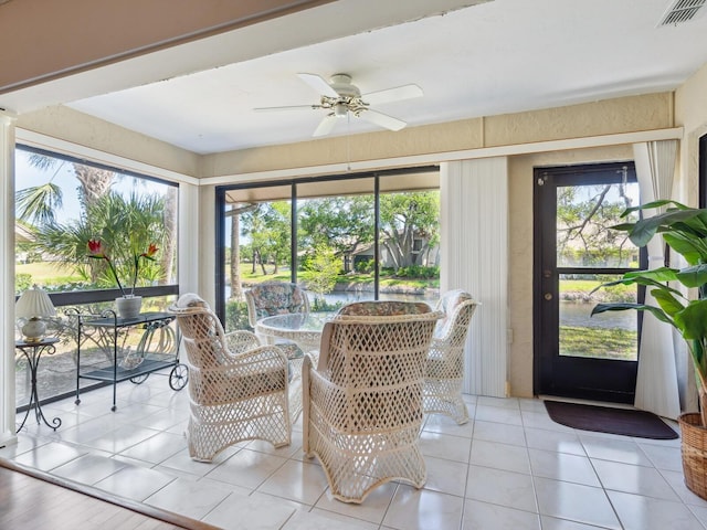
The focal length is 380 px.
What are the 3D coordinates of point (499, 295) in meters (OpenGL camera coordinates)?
(1.31, -0.27, -3.40)

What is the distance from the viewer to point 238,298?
4750mm

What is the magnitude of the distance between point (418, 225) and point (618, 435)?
2338 millimetres

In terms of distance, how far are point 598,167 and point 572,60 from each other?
3.78 ft

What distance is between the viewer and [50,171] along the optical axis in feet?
10.5

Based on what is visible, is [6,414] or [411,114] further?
[411,114]

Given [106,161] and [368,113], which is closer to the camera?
[368,113]

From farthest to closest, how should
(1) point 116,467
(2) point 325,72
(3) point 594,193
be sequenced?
(3) point 594,193, (2) point 325,72, (1) point 116,467

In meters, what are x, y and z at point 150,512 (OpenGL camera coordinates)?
(-0.72, -0.88, -1.35)

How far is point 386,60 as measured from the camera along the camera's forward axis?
2.47 m

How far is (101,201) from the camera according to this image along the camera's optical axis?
3602 millimetres

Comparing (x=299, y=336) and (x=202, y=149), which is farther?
(x=202, y=149)

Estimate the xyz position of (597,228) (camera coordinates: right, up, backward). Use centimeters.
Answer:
(214, 33, -333)

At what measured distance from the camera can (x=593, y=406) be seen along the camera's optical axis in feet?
10.5

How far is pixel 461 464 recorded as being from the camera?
2.25 meters

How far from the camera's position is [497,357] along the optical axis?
342 cm

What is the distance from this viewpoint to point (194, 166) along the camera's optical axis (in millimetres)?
4672

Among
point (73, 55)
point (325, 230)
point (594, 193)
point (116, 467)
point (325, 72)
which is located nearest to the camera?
point (73, 55)

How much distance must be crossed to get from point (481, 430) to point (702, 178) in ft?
7.96

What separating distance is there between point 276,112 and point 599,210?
297 cm

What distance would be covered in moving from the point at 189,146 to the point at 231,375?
3.16 m

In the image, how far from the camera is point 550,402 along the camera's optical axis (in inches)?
130

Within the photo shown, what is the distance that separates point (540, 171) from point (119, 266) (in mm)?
4116
